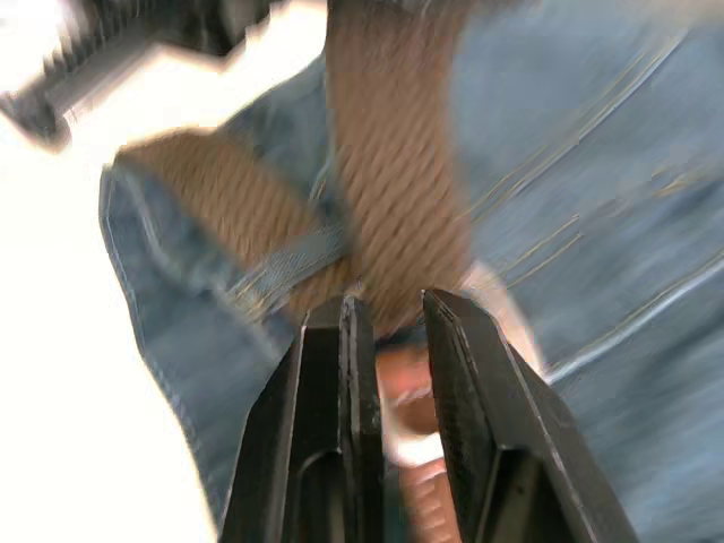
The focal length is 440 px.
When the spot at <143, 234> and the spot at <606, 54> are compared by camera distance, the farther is the spot at <606, 54>.
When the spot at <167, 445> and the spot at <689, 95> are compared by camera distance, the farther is the spot at <689, 95>.
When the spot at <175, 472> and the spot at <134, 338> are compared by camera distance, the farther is the spot at <134, 338>.
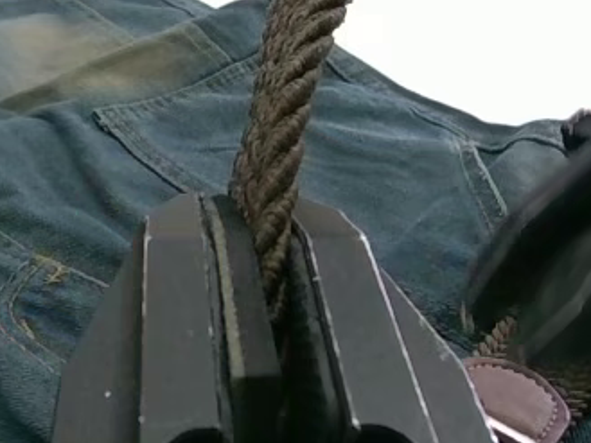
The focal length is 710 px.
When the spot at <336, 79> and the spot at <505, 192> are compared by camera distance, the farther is the spot at <336, 79>.
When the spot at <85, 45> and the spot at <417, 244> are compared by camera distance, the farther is the spot at <85, 45>.
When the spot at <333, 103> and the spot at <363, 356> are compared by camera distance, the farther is the spot at <333, 103>.
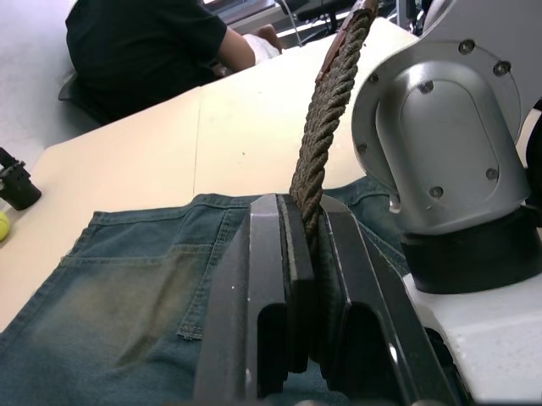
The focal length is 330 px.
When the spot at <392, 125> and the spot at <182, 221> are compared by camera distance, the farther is the spot at <182, 221>.
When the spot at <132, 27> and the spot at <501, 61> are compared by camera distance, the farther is the spot at <132, 27>.
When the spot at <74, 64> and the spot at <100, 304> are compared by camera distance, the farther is the spot at <74, 64>.
